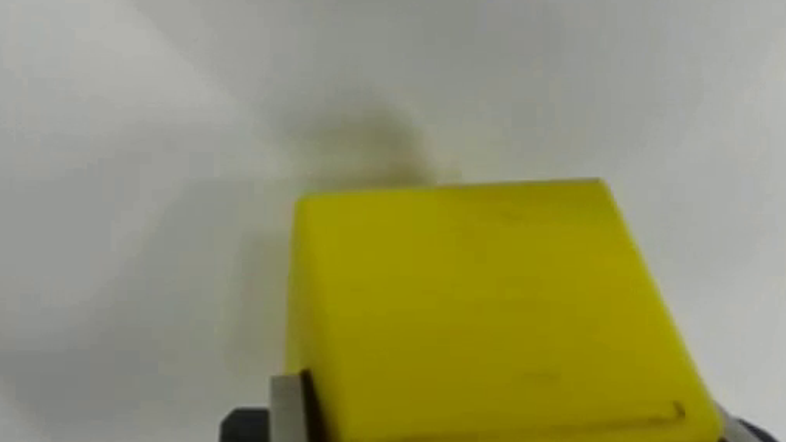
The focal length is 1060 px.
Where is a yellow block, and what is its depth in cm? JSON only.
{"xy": [518, 410], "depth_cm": 14.1}
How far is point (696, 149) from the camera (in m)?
0.20
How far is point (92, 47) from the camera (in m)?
0.18
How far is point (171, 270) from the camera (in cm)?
19.6
